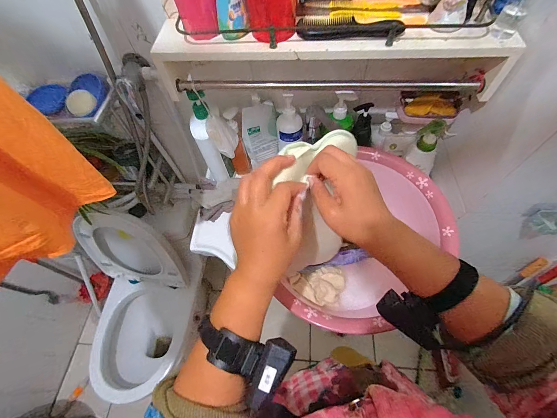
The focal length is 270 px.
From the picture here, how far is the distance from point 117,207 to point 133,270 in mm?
369

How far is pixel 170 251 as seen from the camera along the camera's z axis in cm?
95.2

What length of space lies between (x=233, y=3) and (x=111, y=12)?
0.964ft

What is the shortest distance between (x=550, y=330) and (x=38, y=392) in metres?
1.907

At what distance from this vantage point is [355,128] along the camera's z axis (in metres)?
0.706

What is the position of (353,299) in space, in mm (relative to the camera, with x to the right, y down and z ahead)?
(163, 197, 595)

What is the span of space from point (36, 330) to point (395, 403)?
1.687m

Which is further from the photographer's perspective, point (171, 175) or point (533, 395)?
point (171, 175)

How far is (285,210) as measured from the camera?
0.293 m

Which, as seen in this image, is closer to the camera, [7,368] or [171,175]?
[171,175]

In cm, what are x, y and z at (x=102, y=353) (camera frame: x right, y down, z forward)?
(-67.0, 55.1, 103.9)

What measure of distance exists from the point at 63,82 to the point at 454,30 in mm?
835

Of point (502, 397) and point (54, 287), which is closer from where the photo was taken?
point (502, 397)

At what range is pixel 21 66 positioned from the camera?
0.630 meters

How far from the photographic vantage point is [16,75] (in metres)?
0.629

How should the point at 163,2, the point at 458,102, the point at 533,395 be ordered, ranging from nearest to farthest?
the point at 533,395 → the point at 163,2 → the point at 458,102

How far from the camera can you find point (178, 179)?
97.6 cm

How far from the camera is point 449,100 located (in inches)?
24.61

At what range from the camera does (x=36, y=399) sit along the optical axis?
1.290 metres

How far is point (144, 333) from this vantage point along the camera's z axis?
1.232 meters

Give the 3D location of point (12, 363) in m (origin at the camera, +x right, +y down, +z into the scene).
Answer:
(-1.191, 0.688, 1.218)

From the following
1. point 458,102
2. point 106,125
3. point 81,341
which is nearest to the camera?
point 458,102

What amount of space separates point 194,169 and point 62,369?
53.22 inches
